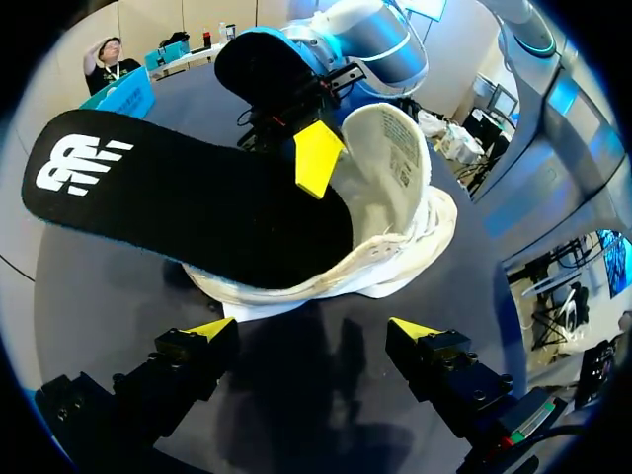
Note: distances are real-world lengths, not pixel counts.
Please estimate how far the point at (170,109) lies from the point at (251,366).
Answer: 57.0 cm.
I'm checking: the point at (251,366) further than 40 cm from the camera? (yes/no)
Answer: No.
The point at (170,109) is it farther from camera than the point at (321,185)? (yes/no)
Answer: Yes.
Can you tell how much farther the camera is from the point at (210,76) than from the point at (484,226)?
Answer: 16.7 cm.
